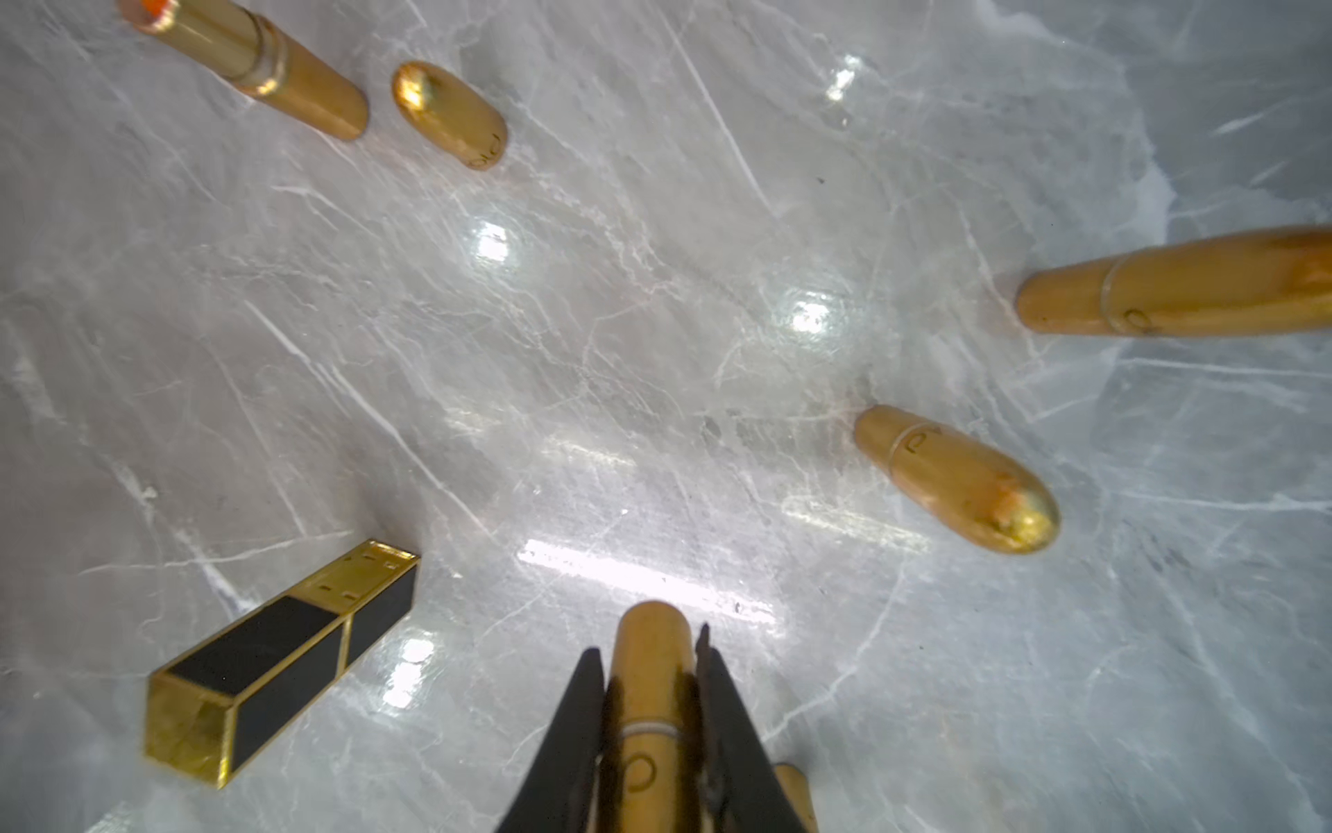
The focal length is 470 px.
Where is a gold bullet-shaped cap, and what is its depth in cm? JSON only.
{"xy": [441, 105], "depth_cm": 12.5}
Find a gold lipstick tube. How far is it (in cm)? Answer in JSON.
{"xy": [1190, 299], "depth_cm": 9.3}
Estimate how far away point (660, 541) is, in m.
0.168
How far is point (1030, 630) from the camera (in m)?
0.156
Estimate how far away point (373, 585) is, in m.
0.162
